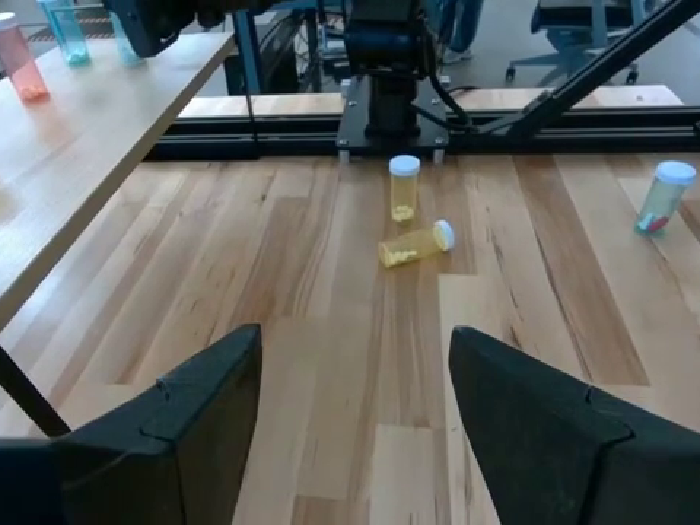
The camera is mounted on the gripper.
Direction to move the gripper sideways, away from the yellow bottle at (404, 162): left.
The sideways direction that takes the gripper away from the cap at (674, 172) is left.
